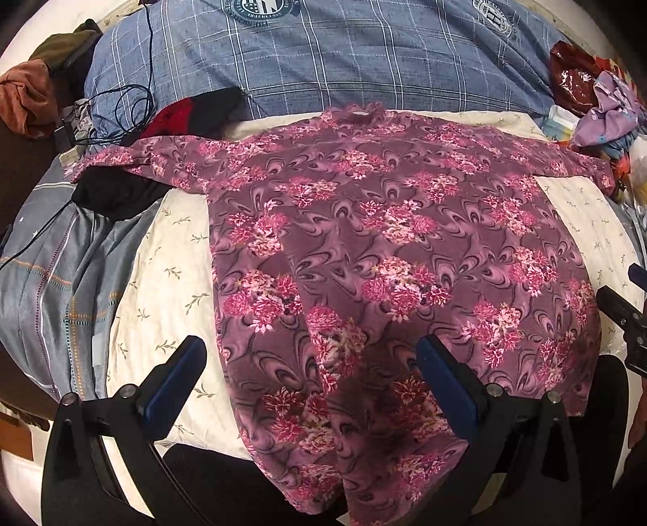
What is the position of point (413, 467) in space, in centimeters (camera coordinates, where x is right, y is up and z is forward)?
(6.5, -13.1, 11.1)

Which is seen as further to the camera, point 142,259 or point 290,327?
point 142,259

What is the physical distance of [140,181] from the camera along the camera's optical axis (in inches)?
12.39

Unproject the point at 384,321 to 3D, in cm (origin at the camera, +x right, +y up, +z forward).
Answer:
(4.8, -3.8, 16.1)

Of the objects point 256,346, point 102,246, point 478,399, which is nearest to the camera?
point 478,399

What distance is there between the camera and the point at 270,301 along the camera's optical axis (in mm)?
180

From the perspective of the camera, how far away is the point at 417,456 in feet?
0.375

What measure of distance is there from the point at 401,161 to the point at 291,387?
255mm

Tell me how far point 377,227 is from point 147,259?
248mm

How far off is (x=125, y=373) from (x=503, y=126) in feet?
2.442

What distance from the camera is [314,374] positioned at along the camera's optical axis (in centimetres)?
15.4

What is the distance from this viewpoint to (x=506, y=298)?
0.502 feet

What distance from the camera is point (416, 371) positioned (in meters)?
0.143

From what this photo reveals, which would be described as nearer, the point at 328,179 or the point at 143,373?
the point at 143,373

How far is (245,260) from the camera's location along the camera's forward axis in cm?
20.2

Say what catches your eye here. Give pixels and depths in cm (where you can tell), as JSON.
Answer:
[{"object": "grey striped sheet", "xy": [49, 275]}, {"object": "cream leaf-print pillow", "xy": [162, 291], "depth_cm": 20.8}]

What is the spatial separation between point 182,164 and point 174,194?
0.048 m

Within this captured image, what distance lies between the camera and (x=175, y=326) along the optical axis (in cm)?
18.7
